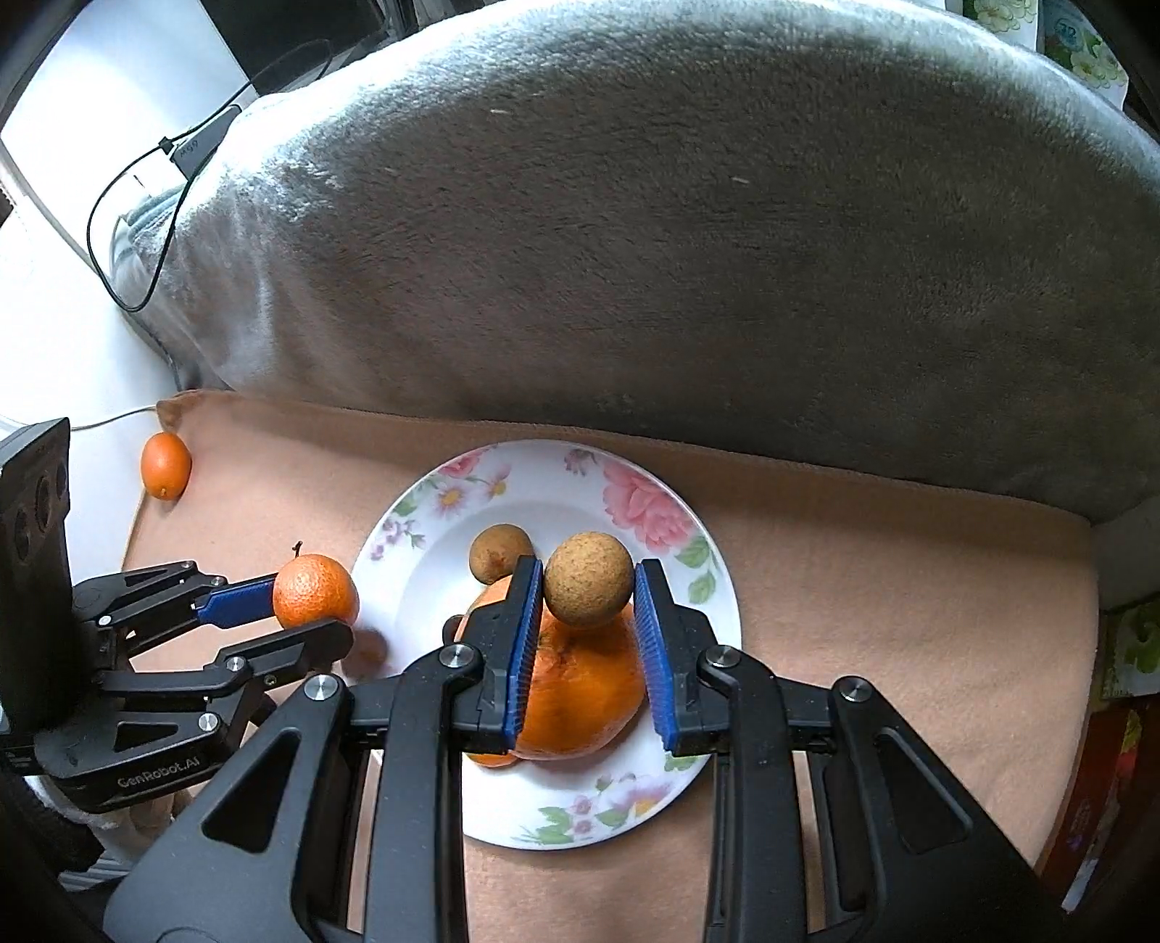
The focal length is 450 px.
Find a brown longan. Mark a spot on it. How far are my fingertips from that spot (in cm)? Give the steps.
Where the fingertips would meet: pixel (585, 584), depth ≈ 12.9 cm
Brown longan: pixel (587, 590), depth ≈ 11.0 cm
Ahead = object depth - fingertip depth = 11.0 - 12.9 = -1.9 cm
Right of the fingertips ≈ 0.0 cm
Down from the fingertips ≈ -0.4 cm
Total distance = √(ahead² + right² + down²) = √((-1.9)² + 0.0² + (-0.4)²) = 1.9 cm
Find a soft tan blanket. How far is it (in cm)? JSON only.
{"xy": [906, 617], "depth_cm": 14.2}
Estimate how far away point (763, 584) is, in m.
0.167
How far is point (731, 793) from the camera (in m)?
0.048
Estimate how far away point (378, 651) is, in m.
0.182
